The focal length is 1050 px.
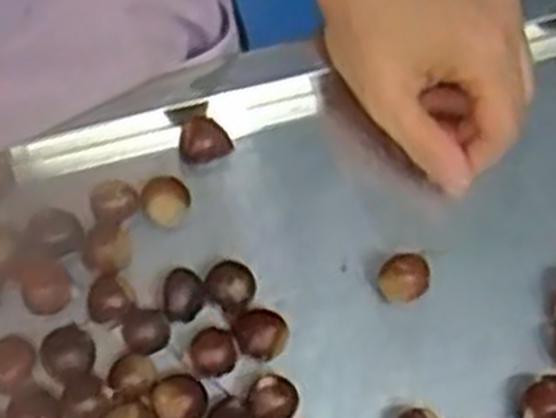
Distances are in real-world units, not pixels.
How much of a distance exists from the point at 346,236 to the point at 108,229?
0.357 ft

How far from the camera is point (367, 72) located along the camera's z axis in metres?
0.47

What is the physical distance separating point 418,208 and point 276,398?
0.12m

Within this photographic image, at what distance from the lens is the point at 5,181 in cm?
47.5

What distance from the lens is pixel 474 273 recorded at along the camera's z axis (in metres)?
0.49

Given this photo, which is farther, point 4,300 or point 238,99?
point 238,99

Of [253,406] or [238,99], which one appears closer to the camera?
[253,406]

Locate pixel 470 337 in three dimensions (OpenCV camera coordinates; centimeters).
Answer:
(8.6, 5.8, 47.8)

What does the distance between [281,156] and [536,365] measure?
150 mm

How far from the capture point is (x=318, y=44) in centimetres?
50.2

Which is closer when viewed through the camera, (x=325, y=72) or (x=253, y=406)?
(x=253, y=406)

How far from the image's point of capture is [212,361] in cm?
44.6

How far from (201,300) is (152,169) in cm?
7.6

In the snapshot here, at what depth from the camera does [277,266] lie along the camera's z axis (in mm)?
481

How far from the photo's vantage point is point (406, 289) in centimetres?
46.2

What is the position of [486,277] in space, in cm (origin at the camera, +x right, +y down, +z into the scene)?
(9.6, 3.2, 49.0)

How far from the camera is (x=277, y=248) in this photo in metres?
0.48

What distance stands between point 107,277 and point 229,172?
0.262ft

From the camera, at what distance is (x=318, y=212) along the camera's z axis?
0.49m

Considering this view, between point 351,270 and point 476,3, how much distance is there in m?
0.13

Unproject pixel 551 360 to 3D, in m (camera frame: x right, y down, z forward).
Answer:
(0.122, 0.068, 0.479)
